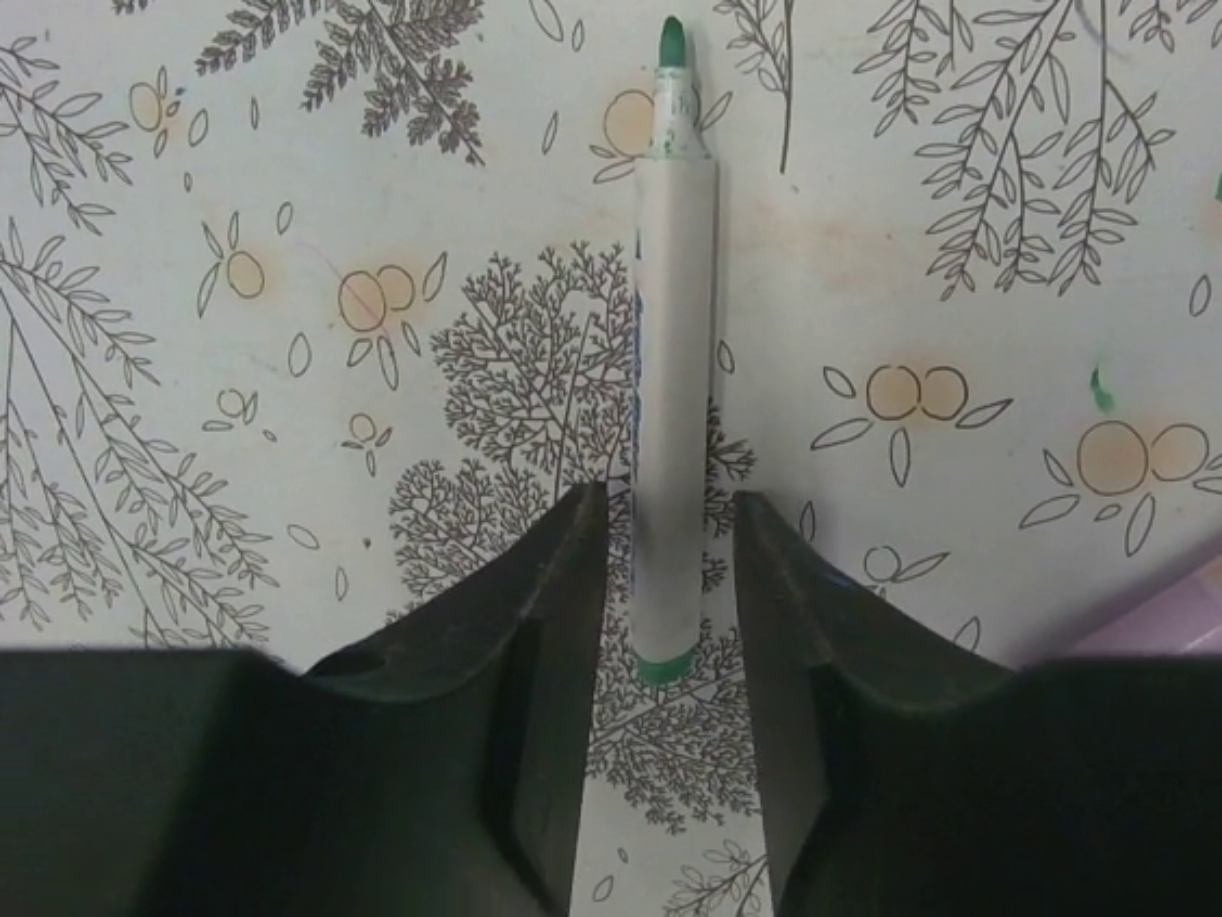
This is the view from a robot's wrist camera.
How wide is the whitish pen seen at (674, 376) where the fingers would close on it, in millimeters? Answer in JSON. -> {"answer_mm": 13}
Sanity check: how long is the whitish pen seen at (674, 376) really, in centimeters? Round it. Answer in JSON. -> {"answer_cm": 12}
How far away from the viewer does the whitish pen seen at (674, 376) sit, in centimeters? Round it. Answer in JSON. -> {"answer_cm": 14}
